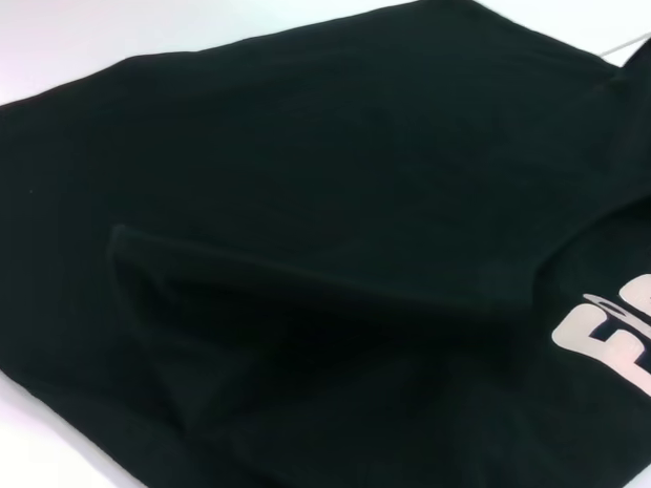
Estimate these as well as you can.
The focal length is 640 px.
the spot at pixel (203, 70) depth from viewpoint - 50 centimeters
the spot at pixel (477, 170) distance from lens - 42 centimeters
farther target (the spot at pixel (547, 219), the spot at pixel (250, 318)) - The spot at pixel (547, 219)
